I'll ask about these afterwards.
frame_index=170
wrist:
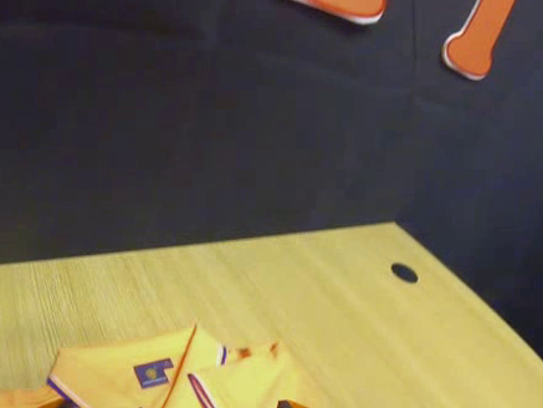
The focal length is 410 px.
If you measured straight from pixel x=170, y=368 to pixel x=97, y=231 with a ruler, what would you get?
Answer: approximately 227 millimeters
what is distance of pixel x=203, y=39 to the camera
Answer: approximately 386 millimeters
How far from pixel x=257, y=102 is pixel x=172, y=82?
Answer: approximately 112 millimeters
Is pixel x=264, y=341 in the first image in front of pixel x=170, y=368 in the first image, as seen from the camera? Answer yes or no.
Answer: no
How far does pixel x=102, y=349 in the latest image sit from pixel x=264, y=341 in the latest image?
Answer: approximately 191 millimeters
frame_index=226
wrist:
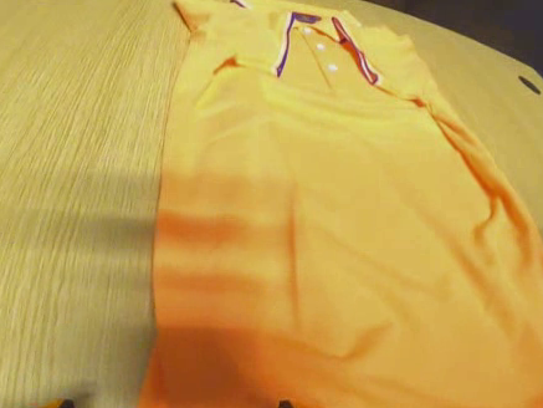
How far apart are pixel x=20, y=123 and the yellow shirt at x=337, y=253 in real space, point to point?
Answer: approximately 240 millimeters
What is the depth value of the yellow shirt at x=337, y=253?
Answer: approximately 230 millimeters
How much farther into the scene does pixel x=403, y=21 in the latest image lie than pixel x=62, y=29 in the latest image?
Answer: approximately 264 millimeters
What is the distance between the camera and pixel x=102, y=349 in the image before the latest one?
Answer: approximately 354 millimeters
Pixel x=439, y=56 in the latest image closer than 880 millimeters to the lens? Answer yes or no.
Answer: yes
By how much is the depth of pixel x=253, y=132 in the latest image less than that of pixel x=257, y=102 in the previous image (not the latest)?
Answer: 192 millimeters
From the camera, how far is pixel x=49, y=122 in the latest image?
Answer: approximately 248 millimeters
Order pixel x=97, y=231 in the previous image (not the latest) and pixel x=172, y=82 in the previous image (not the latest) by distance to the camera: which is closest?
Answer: pixel x=172, y=82 in the previous image (not the latest)
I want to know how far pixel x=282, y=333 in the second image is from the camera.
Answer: approximately 187 millimeters
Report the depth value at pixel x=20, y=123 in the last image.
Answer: approximately 242 millimeters
